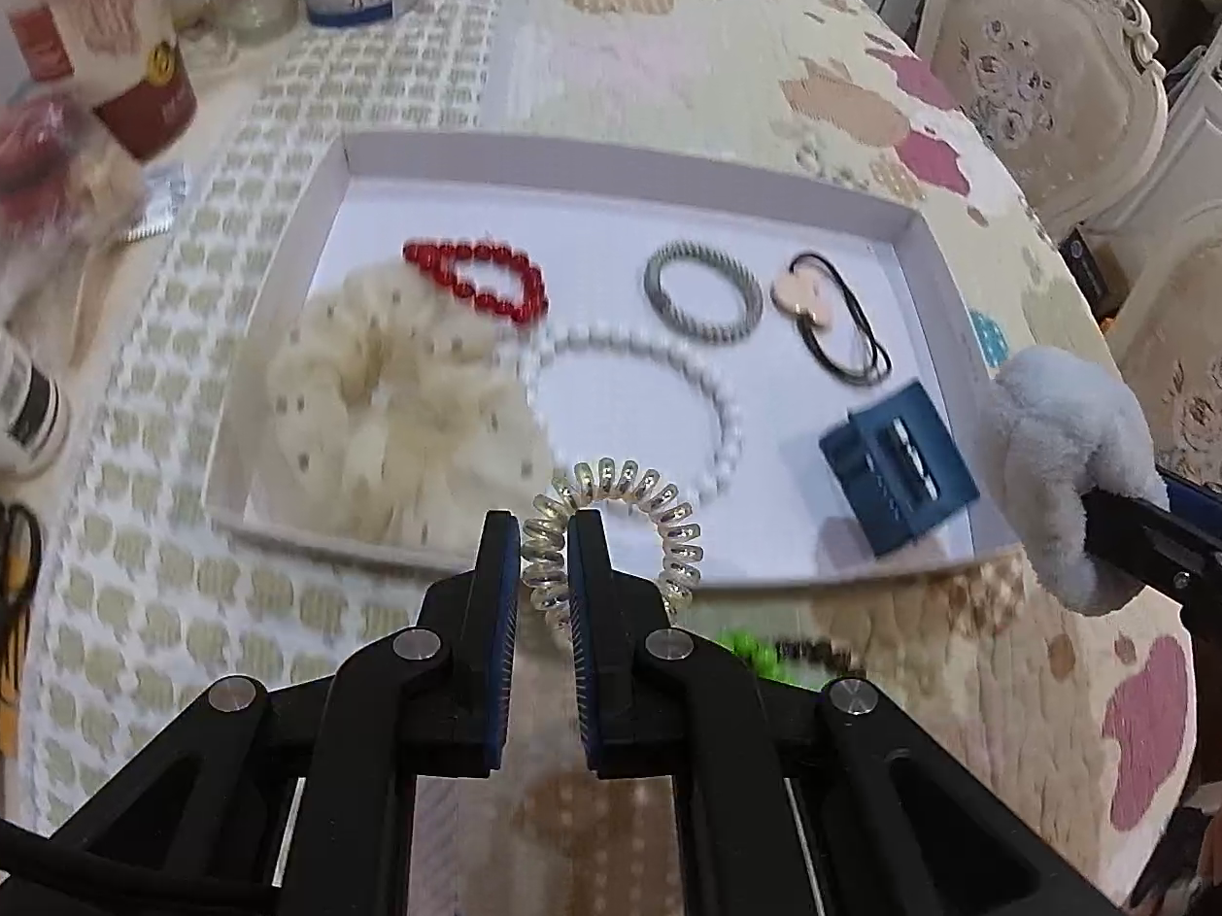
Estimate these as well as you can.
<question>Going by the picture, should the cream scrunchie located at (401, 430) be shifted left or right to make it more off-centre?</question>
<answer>left</answer>
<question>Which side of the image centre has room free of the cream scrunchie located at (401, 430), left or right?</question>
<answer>right</answer>
